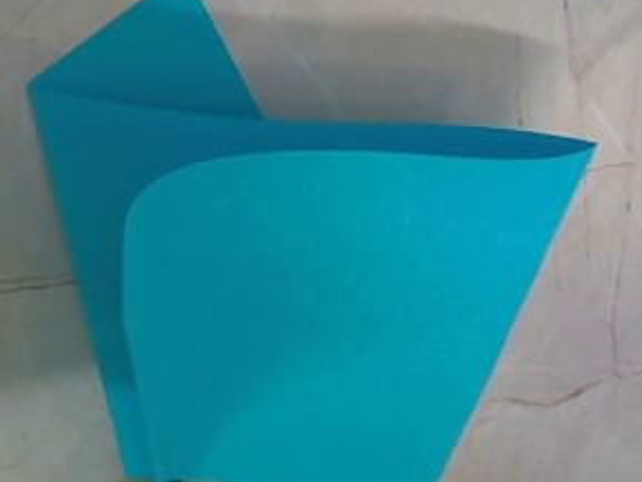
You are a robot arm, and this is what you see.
<question>Farther one, point (556, 78) or point (216, 187)?</question>
<answer>point (556, 78)</answer>
<question>I want the depth gap: how far behind point (207, 232) is point (523, 316) in centimeters?</question>
<answer>4.8</answer>
<question>How far from the camera would you say point (334, 145) is in centimeters?</question>
<answer>10.9</answer>
<question>Could you estimate how far point (445, 241) is from the camera in centimeters?</question>
<answer>12.8</answer>
<question>Determine whether point (223, 429) is located at a distance greater than 20 cm from the camera. Reply YES or NO.</question>
<answer>NO</answer>
<question>What distance separates point (445, 241) from point (216, 187) in centimeters?</question>
<answer>3.9</answer>
